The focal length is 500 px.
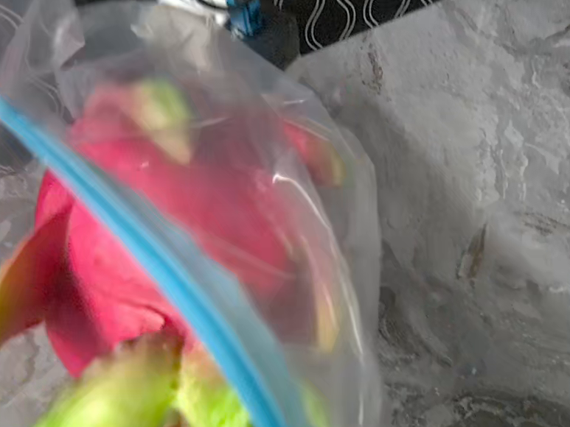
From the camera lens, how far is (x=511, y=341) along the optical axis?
0.327 m

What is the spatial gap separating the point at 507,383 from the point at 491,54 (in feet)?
1.097

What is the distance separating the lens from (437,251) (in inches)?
14.81

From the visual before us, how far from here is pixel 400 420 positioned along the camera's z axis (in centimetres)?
30.2

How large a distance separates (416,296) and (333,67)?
10.90 inches

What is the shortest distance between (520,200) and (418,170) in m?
0.079

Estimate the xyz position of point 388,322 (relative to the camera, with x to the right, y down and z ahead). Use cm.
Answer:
(6.8, 6.9, 34.3)

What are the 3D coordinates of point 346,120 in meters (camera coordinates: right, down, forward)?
(0.055, -0.083, 0.481)

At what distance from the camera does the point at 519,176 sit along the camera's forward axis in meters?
0.416

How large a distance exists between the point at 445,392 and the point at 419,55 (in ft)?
1.130

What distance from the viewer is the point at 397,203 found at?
41.0cm

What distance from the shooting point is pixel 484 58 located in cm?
52.2

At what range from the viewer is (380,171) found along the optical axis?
435 millimetres

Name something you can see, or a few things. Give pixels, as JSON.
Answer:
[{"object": "zip-top bag", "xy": [212, 48]}, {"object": "dragon fruit", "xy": [108, 263]}]

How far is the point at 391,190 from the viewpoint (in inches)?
16.49
